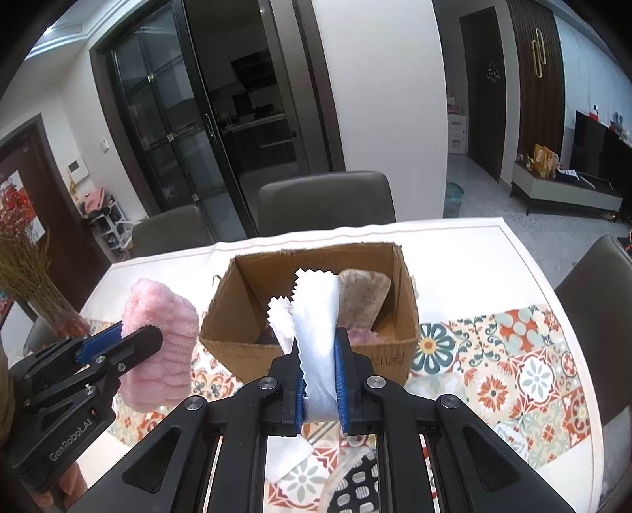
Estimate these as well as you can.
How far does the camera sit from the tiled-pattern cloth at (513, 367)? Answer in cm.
Around 26.8 cm

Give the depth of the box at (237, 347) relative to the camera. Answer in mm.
Around 229 mm

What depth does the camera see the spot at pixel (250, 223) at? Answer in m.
Around 1.716 m

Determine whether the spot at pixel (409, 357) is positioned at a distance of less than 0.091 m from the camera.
No

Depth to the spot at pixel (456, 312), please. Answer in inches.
Around 14.5 in

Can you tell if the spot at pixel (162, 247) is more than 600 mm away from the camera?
Yes

